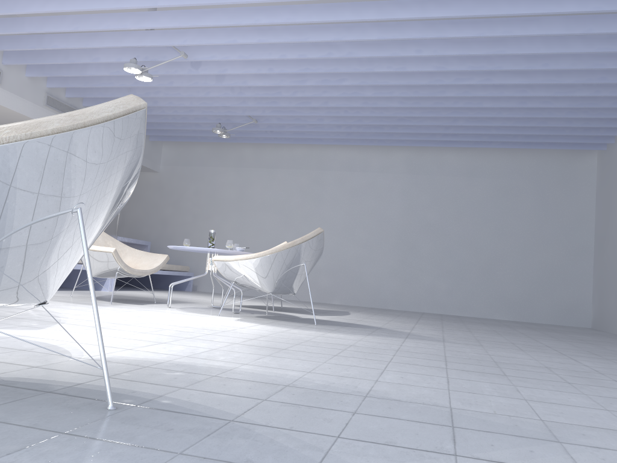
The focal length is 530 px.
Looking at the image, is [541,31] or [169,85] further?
[169,85]

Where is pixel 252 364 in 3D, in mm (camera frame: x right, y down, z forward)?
(-214, 509, 2048)

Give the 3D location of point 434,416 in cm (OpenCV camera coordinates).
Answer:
(34, 50, 144)

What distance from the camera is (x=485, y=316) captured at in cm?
788

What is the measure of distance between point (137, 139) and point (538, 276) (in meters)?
7.50

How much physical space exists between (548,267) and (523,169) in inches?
58.7

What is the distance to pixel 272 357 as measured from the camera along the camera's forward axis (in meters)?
2.26

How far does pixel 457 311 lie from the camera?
7.98 meters

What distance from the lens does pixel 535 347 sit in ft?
12.4

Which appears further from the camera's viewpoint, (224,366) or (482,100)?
(482,100)

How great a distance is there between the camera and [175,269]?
806 centimetres

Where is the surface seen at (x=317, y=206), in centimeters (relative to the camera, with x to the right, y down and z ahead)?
(15, -41, 867)

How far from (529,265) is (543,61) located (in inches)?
146

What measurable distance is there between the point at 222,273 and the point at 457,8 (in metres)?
2.76

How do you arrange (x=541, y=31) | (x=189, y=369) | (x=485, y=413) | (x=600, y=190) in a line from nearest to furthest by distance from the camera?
(x=485, y=413), (x=189, y=369), (x=541, y=31), (x=600, y=190)

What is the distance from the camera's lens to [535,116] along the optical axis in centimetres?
625

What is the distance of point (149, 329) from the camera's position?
2.91 meters

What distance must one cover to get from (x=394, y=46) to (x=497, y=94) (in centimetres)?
146

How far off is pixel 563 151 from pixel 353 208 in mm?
3208

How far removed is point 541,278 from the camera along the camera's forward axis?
7.76 m

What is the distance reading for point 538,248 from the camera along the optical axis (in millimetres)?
7816

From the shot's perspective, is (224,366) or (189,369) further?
(224,366)

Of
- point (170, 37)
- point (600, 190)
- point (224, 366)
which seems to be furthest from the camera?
point (600, 190)
